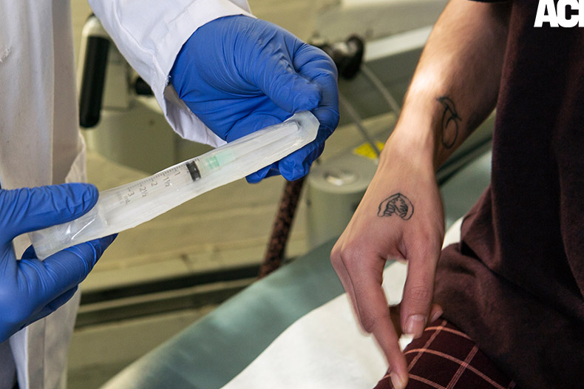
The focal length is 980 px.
The syringe is how far from the camera? Answer in cm. Roughly is fine. Return JSON.

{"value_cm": 70}

How much is the distance from the syringe at x=180, y=183 to the spot at x=42, y=244? Answer in cm. Roughly is fine. Return JSON.

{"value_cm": 11}

Find the depth of the spot at x=550, y=203. Answer in cm. Roughly is fine. Return JSON.

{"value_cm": 74}

Tell me the distance from the viewpoint to the spot at x=42, y=244. Answer in cm. Roughly is fine. Return JSON.

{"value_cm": 69}

